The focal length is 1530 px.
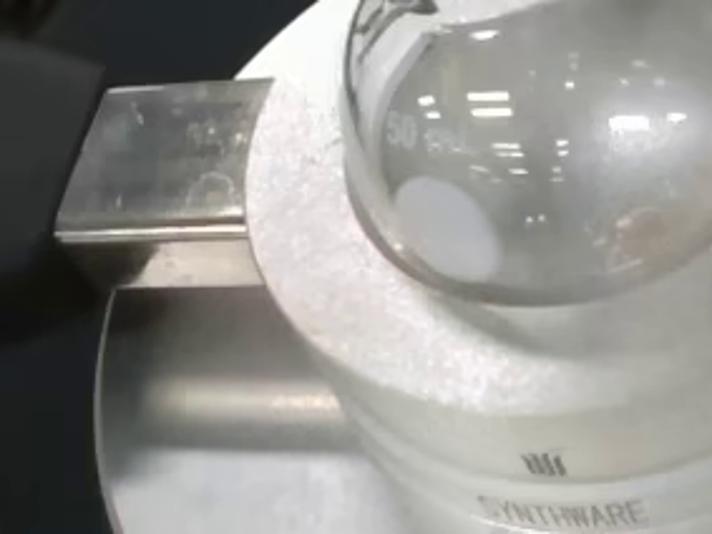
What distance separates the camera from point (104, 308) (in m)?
0.226

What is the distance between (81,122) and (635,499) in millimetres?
92

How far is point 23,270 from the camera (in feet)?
0.664

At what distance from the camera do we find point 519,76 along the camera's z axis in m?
0.157

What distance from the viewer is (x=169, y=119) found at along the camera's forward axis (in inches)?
8.13

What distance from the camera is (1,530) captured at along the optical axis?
31.7 cm

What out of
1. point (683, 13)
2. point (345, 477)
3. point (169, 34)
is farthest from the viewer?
point (169, 34)

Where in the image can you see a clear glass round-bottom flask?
(567, 102)

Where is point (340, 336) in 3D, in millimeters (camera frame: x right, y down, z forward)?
(-2, 8, 170)

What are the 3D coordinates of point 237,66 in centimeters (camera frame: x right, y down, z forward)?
(-2.8, -4.8, 37.6)

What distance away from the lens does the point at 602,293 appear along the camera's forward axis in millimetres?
159

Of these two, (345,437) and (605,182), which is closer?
(605,182)

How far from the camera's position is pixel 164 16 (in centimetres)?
39.3

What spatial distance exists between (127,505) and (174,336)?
0.025 meters

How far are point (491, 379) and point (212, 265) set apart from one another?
0.166 ft

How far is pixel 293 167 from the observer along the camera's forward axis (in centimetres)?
18.7

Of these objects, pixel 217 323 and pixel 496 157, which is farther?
pixel 217 323

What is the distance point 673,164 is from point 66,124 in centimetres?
9.1
